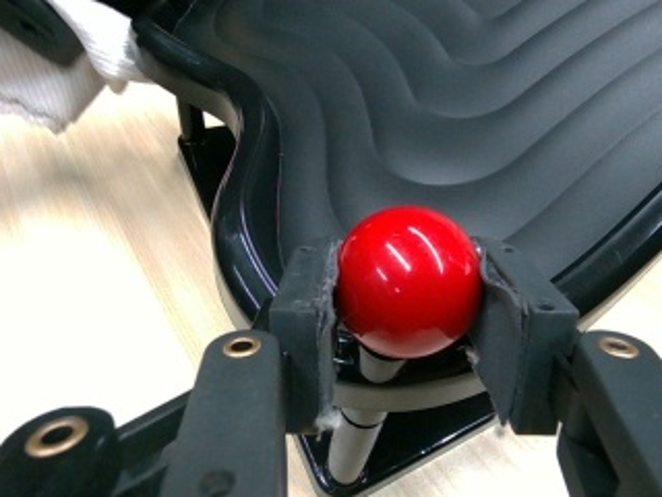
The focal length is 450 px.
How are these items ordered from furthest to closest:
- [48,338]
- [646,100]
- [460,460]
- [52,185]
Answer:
[52,185] > [48,338] > [460,460] > [646,100]

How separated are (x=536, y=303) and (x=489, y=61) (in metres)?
0.13

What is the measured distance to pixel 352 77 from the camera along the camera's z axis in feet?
0.64

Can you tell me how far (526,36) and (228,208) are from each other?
0.13 metres

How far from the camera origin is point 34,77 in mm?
246

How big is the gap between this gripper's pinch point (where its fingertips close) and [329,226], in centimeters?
5.4

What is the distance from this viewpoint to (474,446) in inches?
8.26

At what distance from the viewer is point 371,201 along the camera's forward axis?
0.16 metres

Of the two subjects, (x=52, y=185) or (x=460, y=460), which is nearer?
(x=460, y=460)

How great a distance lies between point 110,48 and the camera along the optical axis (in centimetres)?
24.4

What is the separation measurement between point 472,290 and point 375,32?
15.2cm

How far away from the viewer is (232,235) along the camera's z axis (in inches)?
5.47

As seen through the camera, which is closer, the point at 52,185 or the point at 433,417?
the point at 433,417

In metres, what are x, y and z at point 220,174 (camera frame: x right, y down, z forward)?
(-0.075, -0.050, 0.314)

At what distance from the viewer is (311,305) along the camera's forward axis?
0.08m

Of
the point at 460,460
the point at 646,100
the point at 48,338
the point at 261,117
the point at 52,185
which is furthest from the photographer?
the point at 52,185

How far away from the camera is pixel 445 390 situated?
11.6 cm

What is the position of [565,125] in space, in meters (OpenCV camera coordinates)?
(0.081, -0.042, 0.148)

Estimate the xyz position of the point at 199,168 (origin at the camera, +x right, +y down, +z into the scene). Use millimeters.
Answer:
(-90, -55, 317)

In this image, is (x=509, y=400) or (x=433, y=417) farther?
(x=433, y=417)

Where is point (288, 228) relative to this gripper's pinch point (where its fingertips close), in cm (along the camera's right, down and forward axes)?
(-3.2, -1.5, 4.8)

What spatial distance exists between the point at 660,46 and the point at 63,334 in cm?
28.6

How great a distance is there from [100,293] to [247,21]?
16.6 cm

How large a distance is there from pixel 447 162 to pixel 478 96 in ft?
0.10

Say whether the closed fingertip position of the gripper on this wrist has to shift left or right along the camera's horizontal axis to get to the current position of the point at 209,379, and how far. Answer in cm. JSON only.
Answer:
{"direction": "left", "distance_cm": 3.4}

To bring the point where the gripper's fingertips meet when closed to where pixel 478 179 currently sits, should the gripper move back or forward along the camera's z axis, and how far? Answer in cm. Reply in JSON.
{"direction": "forward", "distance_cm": 4.3}

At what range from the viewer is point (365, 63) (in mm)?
194
